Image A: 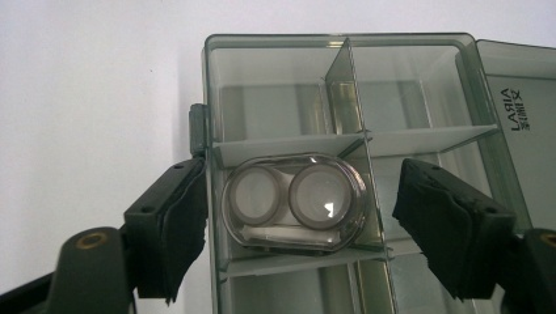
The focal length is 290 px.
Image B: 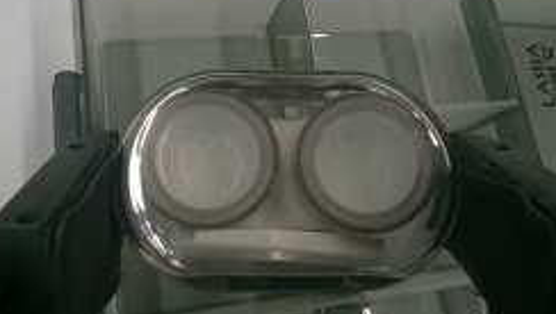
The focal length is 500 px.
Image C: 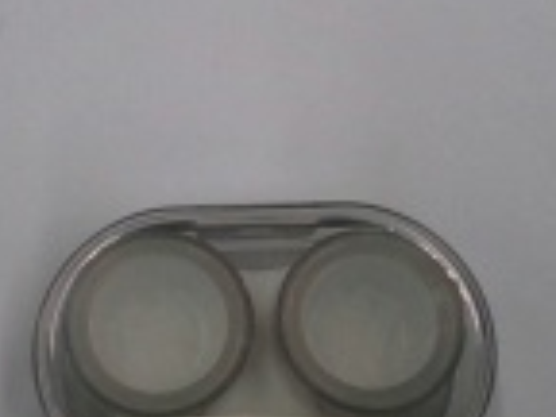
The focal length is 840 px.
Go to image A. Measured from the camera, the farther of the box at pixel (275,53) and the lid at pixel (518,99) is the lid.
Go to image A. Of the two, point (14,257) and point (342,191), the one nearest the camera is point (342,191).
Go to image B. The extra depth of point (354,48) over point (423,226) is 11.0 cm.
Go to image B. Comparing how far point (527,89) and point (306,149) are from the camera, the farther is point (527,89).
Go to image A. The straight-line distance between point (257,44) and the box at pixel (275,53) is 1.0 cm.
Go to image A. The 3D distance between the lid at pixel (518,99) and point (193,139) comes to 18.2 cm.
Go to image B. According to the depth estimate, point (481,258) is 8.4 cm from the camera.
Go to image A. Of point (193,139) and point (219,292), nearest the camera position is point (219,292).
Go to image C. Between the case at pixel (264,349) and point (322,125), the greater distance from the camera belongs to point (322,125).
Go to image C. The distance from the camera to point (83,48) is 14.9 cm.
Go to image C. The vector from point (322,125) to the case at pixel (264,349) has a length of 4.6 cm.
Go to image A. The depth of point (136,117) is 15.3 cm.
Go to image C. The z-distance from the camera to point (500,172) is 14.8 cm.
